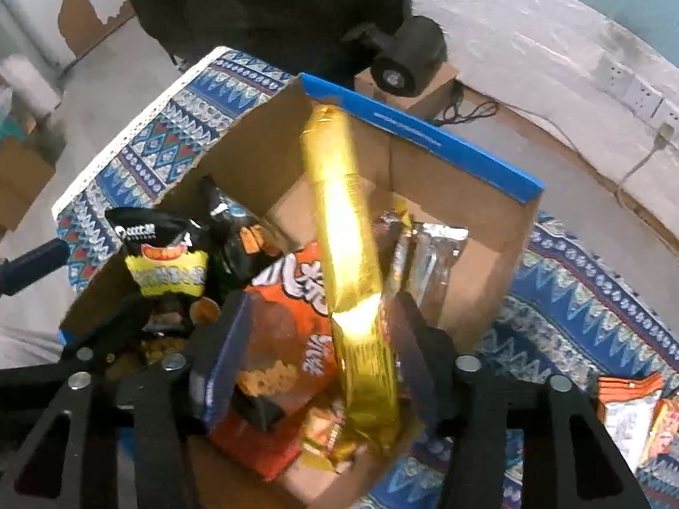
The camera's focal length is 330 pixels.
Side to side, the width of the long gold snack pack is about 31 millimeters.
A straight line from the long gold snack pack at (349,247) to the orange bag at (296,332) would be 60 millimeters long.
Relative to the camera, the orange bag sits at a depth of 185 millimeters.
